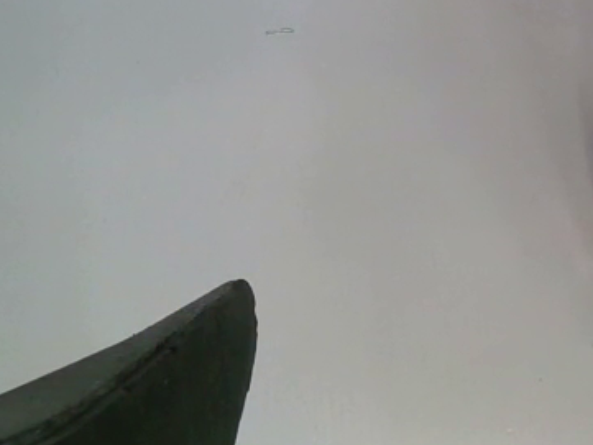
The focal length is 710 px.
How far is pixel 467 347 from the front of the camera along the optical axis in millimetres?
348

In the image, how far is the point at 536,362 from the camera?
357 millimetres

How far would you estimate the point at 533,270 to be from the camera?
359mm

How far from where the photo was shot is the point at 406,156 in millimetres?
348

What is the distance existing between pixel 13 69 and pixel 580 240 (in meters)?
0.278

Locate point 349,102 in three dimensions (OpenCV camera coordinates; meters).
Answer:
(0.026, -0.058, 0.344)

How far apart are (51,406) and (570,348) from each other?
32.5 cm

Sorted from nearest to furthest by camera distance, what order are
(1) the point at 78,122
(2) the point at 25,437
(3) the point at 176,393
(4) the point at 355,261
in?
(2) the point at 25,437 → (3) the point at 176,393 → (1) the point at 78,122 → (4) the point at 355,261

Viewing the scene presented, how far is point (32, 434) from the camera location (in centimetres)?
8.1

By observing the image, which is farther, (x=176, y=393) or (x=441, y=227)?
(x=441, y=227)

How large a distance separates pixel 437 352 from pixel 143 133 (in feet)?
0.551

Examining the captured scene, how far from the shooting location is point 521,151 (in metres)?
0.362

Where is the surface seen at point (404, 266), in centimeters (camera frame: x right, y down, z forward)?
(5.3, 2.2, 34.4)

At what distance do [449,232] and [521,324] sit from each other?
63 millimetres

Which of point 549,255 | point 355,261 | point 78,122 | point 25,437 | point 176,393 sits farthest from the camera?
point 549,255

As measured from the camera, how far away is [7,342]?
307 mm

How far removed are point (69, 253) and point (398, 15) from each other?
0.185m

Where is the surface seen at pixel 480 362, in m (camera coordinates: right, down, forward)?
(0.093, 0.071, 0.349)

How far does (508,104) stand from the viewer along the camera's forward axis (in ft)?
1.187

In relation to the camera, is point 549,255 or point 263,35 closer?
point 263,35

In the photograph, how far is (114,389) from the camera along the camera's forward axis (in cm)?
9.7

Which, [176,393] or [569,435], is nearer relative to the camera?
[176,393]

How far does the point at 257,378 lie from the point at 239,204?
0.254 feet
